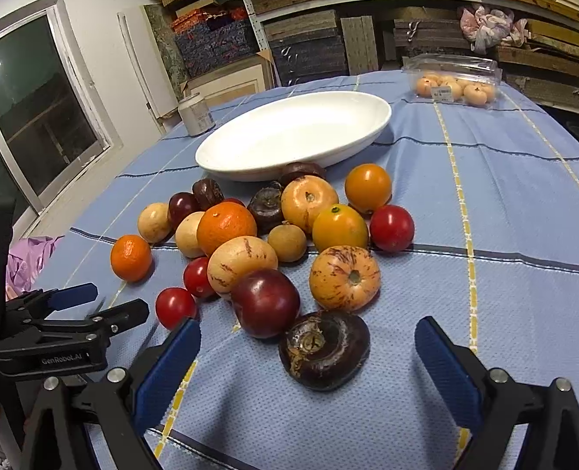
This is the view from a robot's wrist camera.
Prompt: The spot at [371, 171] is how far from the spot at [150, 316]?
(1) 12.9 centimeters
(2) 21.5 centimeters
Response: 2

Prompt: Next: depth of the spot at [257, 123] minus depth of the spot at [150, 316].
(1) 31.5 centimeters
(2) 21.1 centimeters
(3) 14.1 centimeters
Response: 2

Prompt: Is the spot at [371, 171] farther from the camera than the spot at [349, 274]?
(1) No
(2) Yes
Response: 2

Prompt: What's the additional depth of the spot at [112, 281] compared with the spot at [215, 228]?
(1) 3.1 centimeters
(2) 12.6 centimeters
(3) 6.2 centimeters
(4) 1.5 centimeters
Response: 3

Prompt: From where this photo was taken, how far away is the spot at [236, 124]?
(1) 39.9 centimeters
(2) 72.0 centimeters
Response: 1

